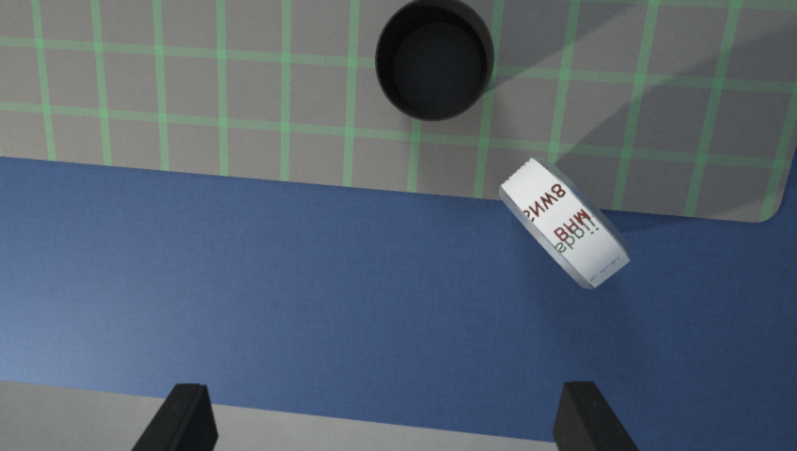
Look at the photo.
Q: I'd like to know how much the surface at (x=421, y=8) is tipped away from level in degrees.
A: 86 deg
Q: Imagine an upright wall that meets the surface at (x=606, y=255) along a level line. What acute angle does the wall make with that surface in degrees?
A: 65 deg
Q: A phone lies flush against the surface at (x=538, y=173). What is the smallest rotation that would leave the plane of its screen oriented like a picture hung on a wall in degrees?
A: 28 deg
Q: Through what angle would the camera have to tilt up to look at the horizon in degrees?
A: 75 deg
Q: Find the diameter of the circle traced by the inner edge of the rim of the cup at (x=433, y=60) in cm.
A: 7 cm
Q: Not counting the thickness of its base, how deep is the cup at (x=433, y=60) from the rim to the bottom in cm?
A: 5 cm
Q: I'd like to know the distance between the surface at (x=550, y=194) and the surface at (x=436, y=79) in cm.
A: 12 cm
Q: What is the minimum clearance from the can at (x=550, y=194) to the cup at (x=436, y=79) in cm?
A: 5 cm
